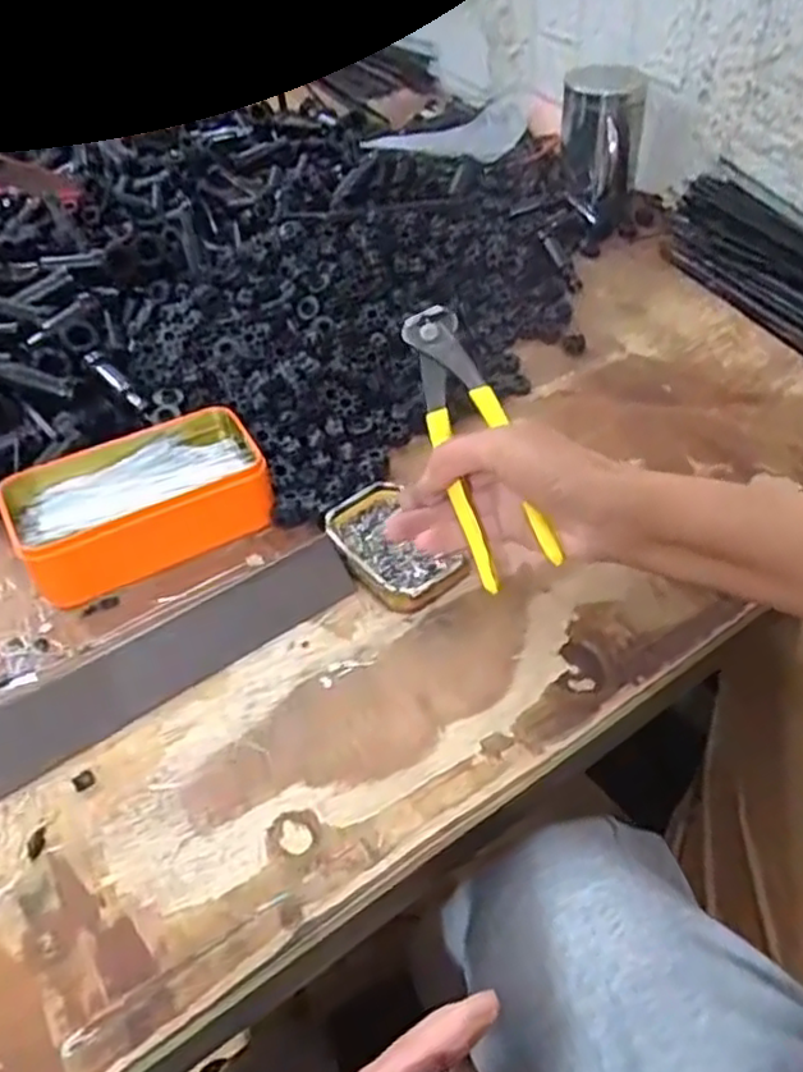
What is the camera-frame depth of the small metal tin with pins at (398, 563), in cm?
48.3
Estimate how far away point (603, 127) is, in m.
0.725
